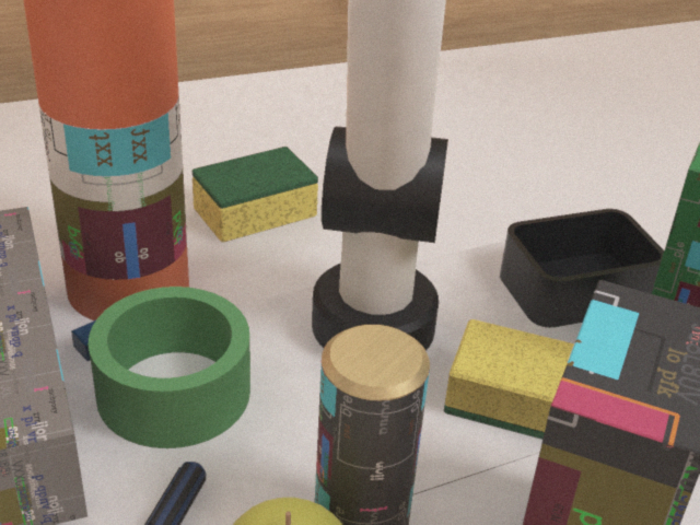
How far is the sponge located at <254, 193> from where the picture was taken?
A: 77.4 cm B: 36.1 cm
A: 77.4 cm

Is the spot at pixel <479, 348> nearer to the camera than the tray located at <575, 255>, or the other way round?
A: the spot at pixel <479, 348> B: the tray located at <575, 255>
A: the spot at pixel <479, 348>

Tell me the distance between the camera and the spot at pixel <675, 171>.
A: 55.1 cm B: 91.1 cm
B: 91.1 cm

